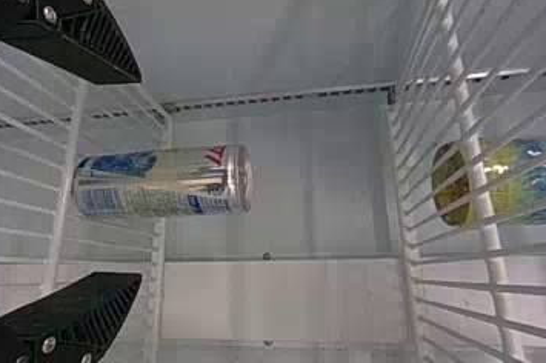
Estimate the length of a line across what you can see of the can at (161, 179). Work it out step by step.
True span ≈ 4.9 cm
Opposite edges: (159, 151), (164, 216)
Span in pixels = √((164 - 159)² + (216 - 151)²) = 65 px
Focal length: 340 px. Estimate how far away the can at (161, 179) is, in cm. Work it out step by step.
Depth = focal length · true span / span in pixels = 340 · 4.9 / 65 = 25.6 cm
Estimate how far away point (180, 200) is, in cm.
24.1
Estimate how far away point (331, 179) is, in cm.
40.4
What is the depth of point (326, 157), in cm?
41.1
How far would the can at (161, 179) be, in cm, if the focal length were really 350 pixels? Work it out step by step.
Depth = focal length · true span / span in pixels = 350 · 4.9 / 65 = 26.4 cm
